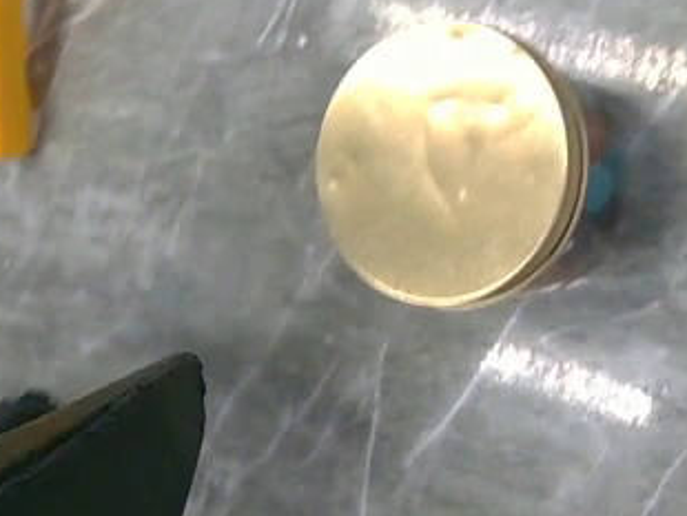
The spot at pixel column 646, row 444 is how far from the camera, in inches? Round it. About 11in from the camera.
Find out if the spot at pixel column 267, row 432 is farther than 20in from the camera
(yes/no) no
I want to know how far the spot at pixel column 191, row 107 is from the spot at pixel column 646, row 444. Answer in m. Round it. About 0.24m.
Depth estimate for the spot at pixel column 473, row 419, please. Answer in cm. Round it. 32cm from the camera.
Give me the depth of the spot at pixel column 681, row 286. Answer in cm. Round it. About 28cm.
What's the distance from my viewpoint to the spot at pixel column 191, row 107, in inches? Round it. That's 16in.
